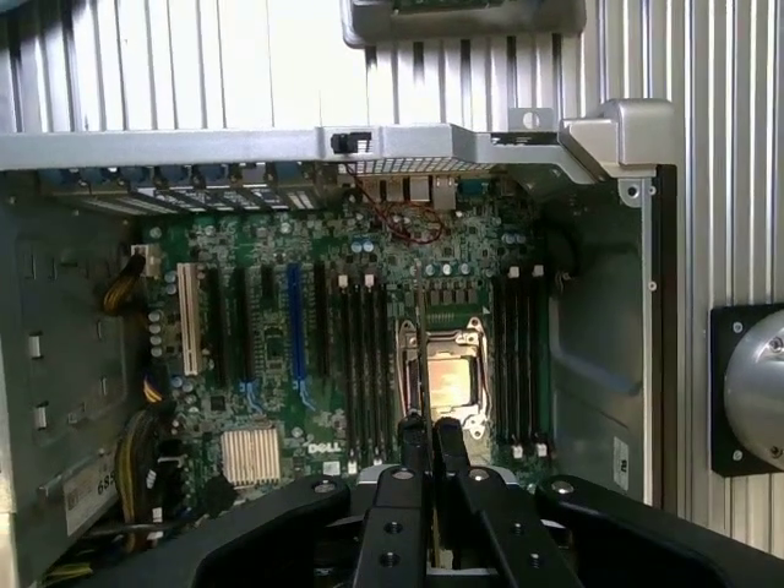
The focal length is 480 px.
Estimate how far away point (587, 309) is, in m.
0.340
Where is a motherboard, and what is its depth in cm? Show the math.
Location: (289, 317)
Endpoints: (149, 357), (545, 328)
Apparent size = √((545 − 149)² + (357 − 328)²) = 397 px
Physical size ≈ 31.9 cm
Distance from the camera = focal length × physical size ÷ apparent size = 480 × 31.9 ÷ 397 = 38.6 cm
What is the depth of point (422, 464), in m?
0.121
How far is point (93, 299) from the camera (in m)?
0.312
